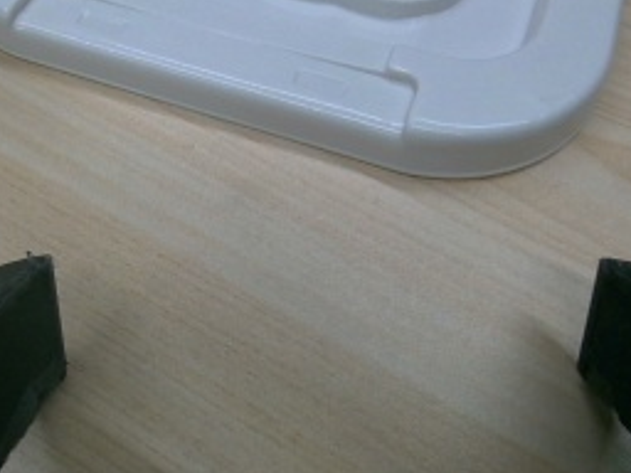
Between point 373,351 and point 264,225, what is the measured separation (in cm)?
3.3

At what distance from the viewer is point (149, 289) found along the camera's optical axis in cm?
10.1

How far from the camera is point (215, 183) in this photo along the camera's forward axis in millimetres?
113

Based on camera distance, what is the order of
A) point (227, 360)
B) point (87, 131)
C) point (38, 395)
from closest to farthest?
point (38, 395) < point (227, 360) < point (87, 131)

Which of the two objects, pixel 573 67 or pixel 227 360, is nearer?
pixel 227 360

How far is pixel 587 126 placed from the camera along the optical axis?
0.416 ft

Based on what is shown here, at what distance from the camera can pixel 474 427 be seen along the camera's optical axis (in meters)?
0.094

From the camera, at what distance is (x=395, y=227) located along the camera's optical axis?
4.38 inches

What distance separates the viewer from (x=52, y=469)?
0.085 meters

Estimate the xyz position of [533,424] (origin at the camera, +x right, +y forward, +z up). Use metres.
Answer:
(0.037, 0.095, -0.032)

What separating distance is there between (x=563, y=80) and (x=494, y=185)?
0.026 m

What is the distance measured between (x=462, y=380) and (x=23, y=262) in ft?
0.247

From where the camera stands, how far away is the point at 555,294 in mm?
107

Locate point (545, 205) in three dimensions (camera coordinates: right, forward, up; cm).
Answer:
(4.8, 11.6, 0.6)

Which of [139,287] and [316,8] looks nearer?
[139,287]

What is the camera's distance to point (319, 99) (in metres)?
0.112

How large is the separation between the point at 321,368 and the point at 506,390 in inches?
1.29

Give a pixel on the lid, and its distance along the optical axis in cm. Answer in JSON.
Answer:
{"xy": [306, 18], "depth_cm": 12.9}
